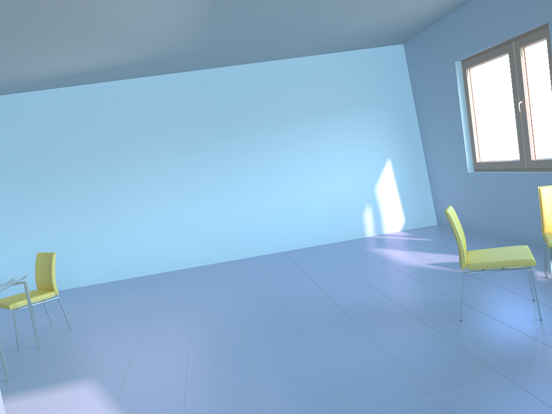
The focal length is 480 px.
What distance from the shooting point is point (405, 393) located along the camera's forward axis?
2286 mm

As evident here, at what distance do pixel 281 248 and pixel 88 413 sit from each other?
390cm

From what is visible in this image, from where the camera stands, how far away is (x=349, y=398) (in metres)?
2.32

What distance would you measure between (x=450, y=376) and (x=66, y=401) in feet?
7.04

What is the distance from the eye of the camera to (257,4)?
3985 mm

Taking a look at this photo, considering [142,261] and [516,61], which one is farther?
[142,261]

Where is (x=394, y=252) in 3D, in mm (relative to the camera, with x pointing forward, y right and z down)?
(5270, 1310, 496)

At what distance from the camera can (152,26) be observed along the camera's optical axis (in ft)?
13.5

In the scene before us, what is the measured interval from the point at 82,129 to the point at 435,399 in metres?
5.23

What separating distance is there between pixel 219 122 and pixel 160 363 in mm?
3704

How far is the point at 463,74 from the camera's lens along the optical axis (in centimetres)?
537

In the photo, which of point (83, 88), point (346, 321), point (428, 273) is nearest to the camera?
point (346, 321)

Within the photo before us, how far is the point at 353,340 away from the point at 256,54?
13.0 ft

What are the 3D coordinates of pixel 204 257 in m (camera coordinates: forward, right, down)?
(6.21, -0.93, 0.66)

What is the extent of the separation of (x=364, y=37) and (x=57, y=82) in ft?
12.2

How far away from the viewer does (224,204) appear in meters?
6.18

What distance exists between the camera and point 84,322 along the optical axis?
4401mm

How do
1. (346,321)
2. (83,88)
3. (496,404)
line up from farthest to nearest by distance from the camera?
(83,88) > (346,321) > (496,404)

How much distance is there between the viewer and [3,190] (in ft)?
19.3

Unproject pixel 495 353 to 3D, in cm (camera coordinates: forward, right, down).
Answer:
(255, 117, 78)

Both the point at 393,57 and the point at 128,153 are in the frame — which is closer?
the point at 128,153

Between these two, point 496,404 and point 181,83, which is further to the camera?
point 181,83

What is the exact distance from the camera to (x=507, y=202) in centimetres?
489
